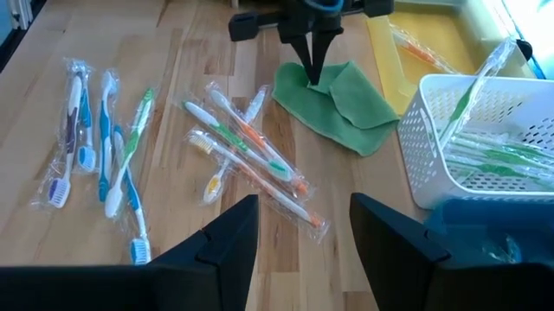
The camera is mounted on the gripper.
Q1. What's the 3D distance the white basket near (514, 108) to the green cloth near (341, 108), in millimetres? Number only.
A1. 229

Q2. Say the depth of the white basket. Use millimetres. Number only.
A2. 370

Q3. The length of the green cloth is what, in millimetres? Number only.
A3. 179

